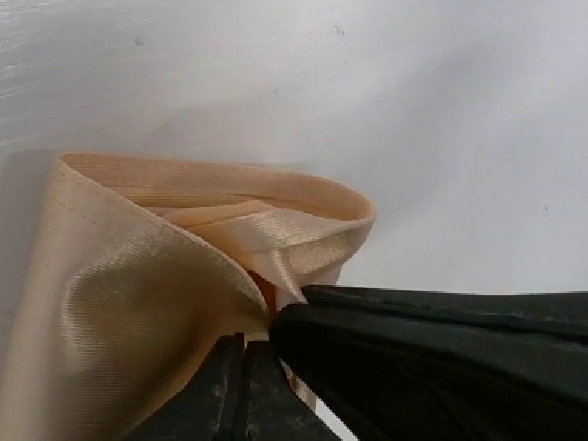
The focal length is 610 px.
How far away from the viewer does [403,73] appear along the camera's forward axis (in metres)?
0.196

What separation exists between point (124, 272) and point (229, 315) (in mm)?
26

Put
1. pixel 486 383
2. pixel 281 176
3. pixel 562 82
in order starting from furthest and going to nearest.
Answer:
pixel 562 82 → pixel 281 176 → pixel 486 383

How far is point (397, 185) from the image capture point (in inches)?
8.26

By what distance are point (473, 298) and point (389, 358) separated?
0.021 metres

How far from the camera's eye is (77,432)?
12.4 centimetres

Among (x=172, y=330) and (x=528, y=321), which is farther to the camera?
(x=172, y=330)

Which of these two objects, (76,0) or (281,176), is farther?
(281,176)

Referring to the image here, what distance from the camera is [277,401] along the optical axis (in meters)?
0.097

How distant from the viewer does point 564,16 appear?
0.852 feet

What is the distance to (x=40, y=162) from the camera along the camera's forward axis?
0.122 meters

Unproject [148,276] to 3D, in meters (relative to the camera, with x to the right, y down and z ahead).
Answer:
(-0.030, 0.012, 0.124)

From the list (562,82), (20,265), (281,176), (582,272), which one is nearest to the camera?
(20,265)

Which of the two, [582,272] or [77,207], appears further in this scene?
[582,272]

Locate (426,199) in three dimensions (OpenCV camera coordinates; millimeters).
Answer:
(48, -7, 225)

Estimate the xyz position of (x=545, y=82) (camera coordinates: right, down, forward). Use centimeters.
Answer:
(10.6, -5.7, 26.4)

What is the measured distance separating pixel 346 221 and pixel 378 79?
2.33 inches

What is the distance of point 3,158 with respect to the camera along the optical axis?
116 mm

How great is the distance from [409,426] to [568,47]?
212 millimetres

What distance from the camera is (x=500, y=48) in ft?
0.762

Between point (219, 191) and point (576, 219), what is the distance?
256 mm

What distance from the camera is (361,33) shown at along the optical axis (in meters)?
0.178

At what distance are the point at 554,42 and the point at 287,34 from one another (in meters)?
0.151
